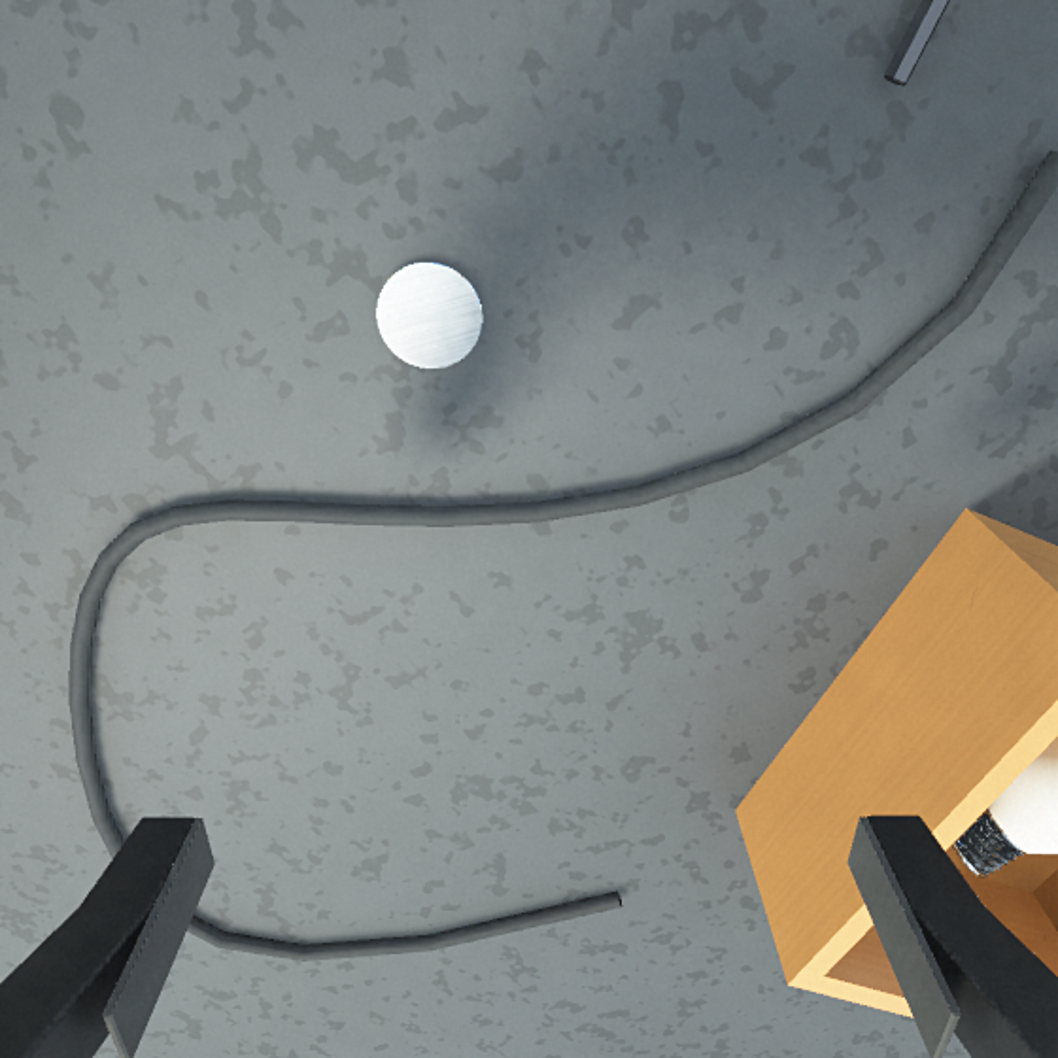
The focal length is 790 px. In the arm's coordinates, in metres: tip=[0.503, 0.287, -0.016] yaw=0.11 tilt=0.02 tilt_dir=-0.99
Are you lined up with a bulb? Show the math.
Bulb: at (1015, 819)
Spot straight below the gripper: (527, 580)
Offset right in the image ≈ 0.127 m
Offset up in the image ≈ -0.059 m
Image right, in the arm's axes = (cos(yaw), sin(yaw)) = (cos(0.11), sin(0.11)) = (0.994, 0.110)
Image up, in the arm's axes = (-sin(yaw), cos(yaw)) = (-0.110, 0.994)
Move = offset right × image right + offset up × image up = 0.127 × (0.994, 0.110) + (-0.059) × (-0.110, 0.994) = (0.133, -0.045) m
Target = tip + move = (0.503, 0.287) + (0.133, -0.045) = (0.636, 0.242) m
Distance to move = √(0.133² + (-0.045)²) = 0.140 m
Lined up (within 0.02 m)? 0.140 ≥ 0.02, so no
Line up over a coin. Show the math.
Coin: at (429, 314)
Spot straight below the gripper: (527, 580)
Offset right in the image ≈ -0.021 m
Offset up in the image ≈ 0.067 m
Image right, in the arm's axes = (cos(yaw), sin(yaw)) = (cos(0.11), sin(0.11)) = (0.994, 0.110)
Image up, in the arm's axes = (-sin(yaw), cos(yaw)) = (-0.110, 0.994)
Move = offset right × image right + offset up × image up = -0.021 × (0.994, 0.110) + 0.067 × (-0.110, 0.994) = (-0.028, 0.064) m
Target = tip + move = (0.503, 0.287) + (-0.028, 0.064) = (0.475, 0.351) m
Distance to move = √((-0.028)² + 0.064²) = 0.070 m
Lined up already (within 0.02 m)? 0.070 ≥ 0.02, so no
